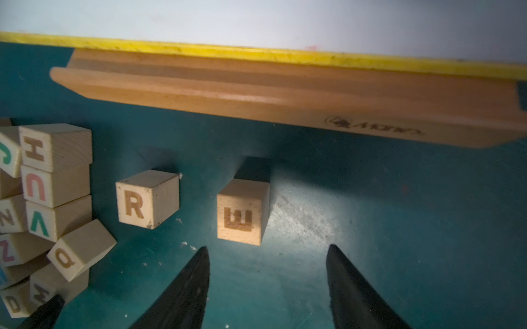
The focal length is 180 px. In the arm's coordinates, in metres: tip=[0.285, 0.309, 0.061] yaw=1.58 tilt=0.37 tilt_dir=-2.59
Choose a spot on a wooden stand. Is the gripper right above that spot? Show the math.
Wooden stand: pixel (257, 91)
Spot straight below the gripper: (276, 218)
Gap right in the picture ≈ 0.000 m
Gap up in the picture ≈ 0.078 m
Picture right, in the arm's axes = (cos(yaw), sin(yaw)) = (cos(1.58), sin(1.58)) = (-0.009, 1.000)
Picture up, in the arm's axes = (-sin(yaw), cos(yaw)) = (-1.000, -0.009)
Move = gap right * picture right + gap up * picture up = 0.000 * (-0.009, 1.000) + 0.078 * (-1.000, -0.009) = (-0.078, -0.001) m
Goal = tip + move = (0.285, 0.309) + (-0.078, -0.001) = (0.207, 0.308) m
Distance to move = sqrt((-0.078)^2 + (-0.001)^2) = 0.078 m
Lined up (within 0.02 m)? 0.078 >= 0.02, so no
